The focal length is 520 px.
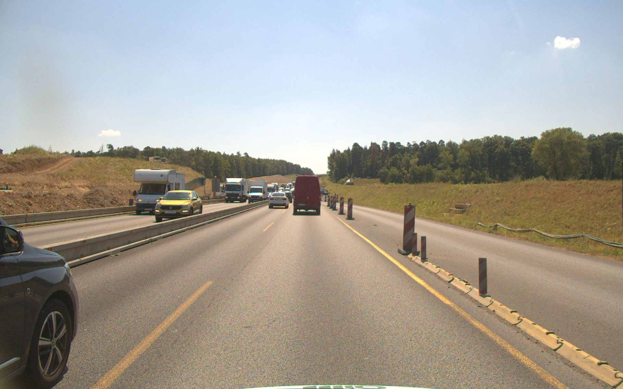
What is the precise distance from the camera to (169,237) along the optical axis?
57.8 feet

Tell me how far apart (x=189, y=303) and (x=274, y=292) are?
54.2 inches

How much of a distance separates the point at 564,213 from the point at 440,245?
1196cm

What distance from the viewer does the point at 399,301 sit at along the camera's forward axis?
7479mm

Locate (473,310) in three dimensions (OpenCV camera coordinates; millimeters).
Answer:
(2087, 1507, 6968)

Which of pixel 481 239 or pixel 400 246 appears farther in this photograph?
pixel 481 239

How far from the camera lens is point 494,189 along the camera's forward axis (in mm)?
38107

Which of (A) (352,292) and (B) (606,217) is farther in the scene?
(B) (606,217)

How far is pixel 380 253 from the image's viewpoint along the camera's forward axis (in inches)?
533

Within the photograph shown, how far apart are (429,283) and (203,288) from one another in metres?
3.83

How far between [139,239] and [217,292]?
7.63 metres

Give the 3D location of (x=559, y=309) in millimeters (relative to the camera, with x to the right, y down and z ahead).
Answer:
(3304, 1536, 7136)

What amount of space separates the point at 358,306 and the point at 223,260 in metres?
5.38

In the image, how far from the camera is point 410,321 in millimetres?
6257

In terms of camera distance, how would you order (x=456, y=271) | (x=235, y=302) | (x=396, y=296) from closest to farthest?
(x=235, y=302)
(x=396, y=296)
(x=456, y=271)

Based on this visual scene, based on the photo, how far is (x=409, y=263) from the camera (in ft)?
38.2

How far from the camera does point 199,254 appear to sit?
42.0 ft

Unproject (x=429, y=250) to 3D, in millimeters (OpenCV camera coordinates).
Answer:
(3105, 1548, 14394)

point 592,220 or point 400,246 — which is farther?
point 592,220

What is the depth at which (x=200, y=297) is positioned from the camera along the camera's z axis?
303 inches

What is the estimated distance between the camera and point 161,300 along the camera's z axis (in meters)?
7.43

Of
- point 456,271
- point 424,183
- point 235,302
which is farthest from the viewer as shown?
point 424,183

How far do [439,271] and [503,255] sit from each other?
3993mm
